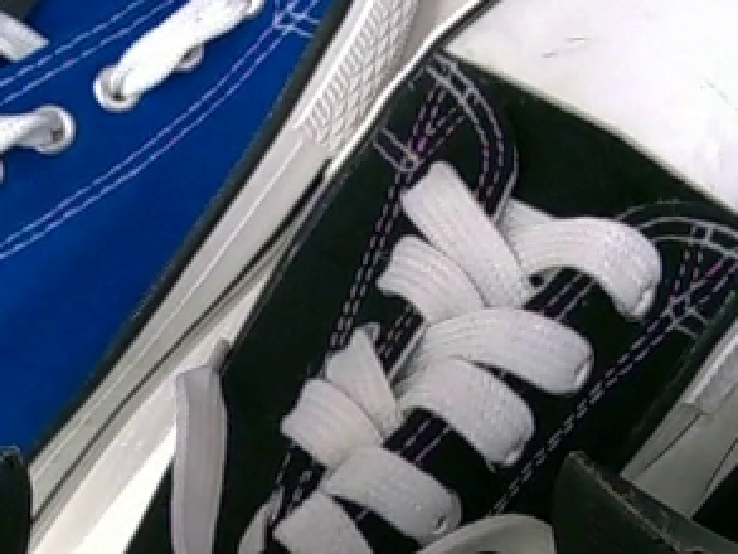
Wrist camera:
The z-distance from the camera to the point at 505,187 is seven inches.
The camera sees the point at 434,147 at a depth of seven inches.
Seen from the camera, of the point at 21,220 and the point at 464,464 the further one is the point at 21,220.
